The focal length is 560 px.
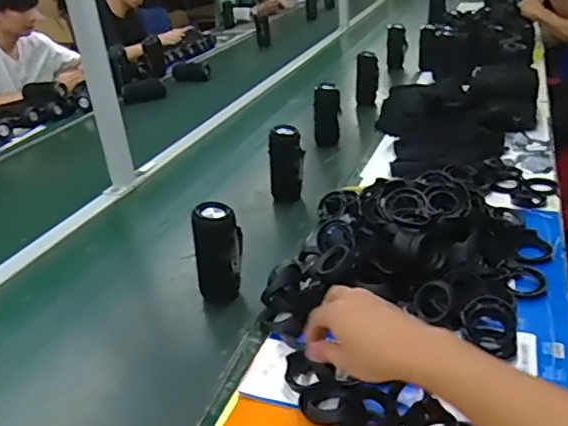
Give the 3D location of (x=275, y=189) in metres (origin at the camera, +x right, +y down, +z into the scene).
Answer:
(-0.018, -0.049, 1.177)

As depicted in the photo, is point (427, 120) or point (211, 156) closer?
point (427, 120)

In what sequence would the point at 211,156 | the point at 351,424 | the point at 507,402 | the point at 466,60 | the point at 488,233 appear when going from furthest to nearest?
1. the point at 466,60
2. the point at 211,156
3. the point at 488,233
4. the point at 351,424
5. the point at 507,402

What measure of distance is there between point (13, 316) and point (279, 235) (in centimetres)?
49.4

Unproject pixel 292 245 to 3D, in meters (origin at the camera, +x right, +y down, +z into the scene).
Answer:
(0.016, 0.063, 1.081)

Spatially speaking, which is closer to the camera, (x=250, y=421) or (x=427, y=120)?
(x=250, y=421)

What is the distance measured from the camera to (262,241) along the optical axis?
43.96 inches

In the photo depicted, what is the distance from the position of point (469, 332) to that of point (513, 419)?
0.903 feet

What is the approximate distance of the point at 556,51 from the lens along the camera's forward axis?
2105 mm

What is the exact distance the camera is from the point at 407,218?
0.806 m

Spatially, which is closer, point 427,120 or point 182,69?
point 427,120

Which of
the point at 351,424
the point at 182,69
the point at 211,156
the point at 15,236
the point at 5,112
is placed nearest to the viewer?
the point at 351,424

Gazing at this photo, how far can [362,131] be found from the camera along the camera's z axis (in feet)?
5.099

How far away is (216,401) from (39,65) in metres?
2.228

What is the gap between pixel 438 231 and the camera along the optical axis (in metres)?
0.827

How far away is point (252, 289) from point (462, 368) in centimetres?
61.0

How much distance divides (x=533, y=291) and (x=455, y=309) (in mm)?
139

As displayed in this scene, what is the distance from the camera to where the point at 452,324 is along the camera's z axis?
71.1 cm

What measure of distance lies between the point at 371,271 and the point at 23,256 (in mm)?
627

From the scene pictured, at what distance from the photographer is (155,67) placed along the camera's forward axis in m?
2.415

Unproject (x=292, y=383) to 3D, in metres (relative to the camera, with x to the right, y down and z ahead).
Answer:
(0.010, 0.201, 0.662)

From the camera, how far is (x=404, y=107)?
1354mm

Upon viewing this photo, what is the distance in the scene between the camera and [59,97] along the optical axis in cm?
195.6
